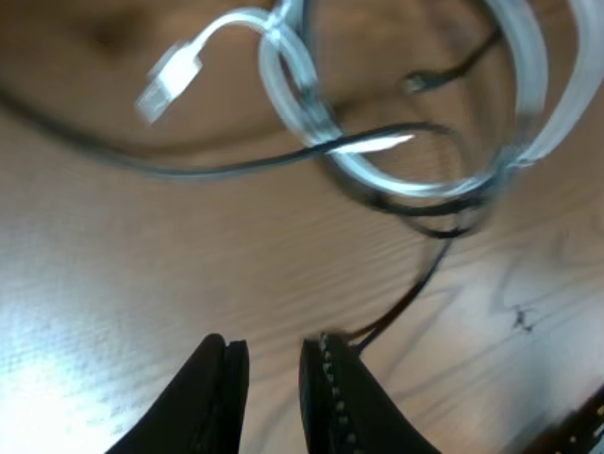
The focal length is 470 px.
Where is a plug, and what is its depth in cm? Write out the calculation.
Location: (177, 68)
Opposite edges: (139, 113), (196, 47)
Apparent span = sqrt((196 - 139)^2 + (113 - 47)^2) = 87 px
True span ≈ 4.1 cm
Depth = focal length * true span / apparent span = 470 * 4.1 / 87 = 22.1 cm
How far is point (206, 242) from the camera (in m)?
0.226
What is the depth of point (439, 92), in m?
0.313
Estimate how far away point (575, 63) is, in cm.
41.5
